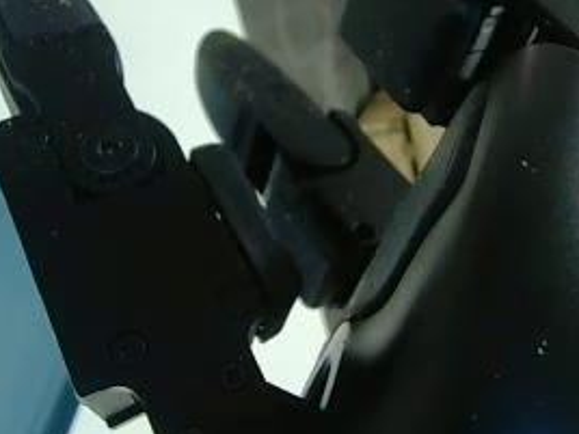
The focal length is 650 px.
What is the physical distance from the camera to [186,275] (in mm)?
76

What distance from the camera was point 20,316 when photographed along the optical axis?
0.330 metres

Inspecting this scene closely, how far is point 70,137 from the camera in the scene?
8.2 centimetres

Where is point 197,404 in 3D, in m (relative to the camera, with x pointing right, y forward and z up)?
(-0.010, 0.070, -0.020)

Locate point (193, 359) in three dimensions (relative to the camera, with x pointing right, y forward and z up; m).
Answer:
(-0.010, 0.072, -0.015)

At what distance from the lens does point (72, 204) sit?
7.8cm

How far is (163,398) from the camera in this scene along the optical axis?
70 millimetres

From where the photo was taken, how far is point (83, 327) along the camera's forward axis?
72 millimetres

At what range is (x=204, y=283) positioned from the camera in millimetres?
76

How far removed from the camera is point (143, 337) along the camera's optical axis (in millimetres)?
72

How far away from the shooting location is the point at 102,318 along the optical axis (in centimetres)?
7.3
